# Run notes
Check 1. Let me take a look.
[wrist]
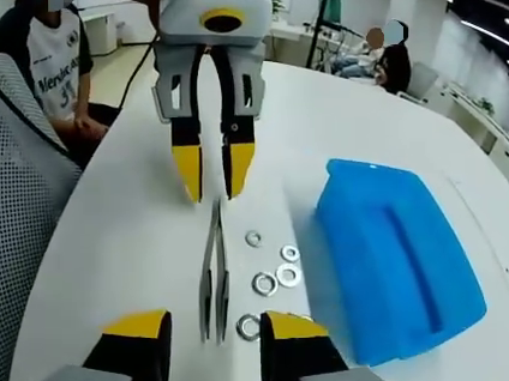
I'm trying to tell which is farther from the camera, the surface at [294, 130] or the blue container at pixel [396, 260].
the surface at [294, 130]
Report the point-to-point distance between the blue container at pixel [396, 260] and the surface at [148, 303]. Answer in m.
0.218 meters
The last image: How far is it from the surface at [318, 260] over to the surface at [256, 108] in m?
0.132 meters
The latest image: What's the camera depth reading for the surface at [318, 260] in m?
0.198 meters
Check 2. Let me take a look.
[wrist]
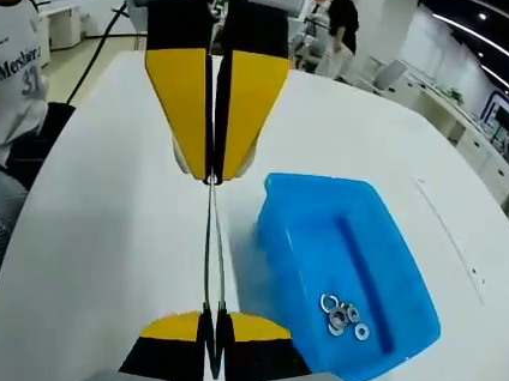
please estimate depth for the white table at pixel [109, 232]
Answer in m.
0.185 meters
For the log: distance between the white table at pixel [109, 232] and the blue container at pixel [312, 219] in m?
0.193 meters
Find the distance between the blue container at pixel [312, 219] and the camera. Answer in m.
0.255 meters
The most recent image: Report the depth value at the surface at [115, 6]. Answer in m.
2.790 meters
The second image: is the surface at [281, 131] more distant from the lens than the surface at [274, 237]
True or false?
true
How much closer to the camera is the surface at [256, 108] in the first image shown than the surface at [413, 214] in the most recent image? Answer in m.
0.136 meters
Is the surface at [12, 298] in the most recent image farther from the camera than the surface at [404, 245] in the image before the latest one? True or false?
false
